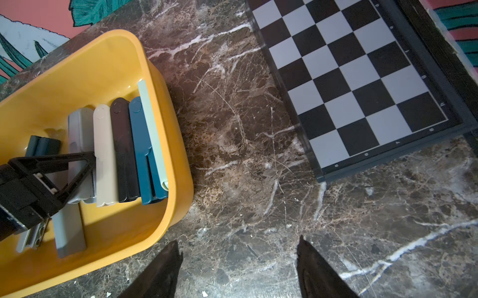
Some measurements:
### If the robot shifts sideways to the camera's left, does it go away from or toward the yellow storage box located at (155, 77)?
toward

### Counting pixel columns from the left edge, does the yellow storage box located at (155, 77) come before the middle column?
yes

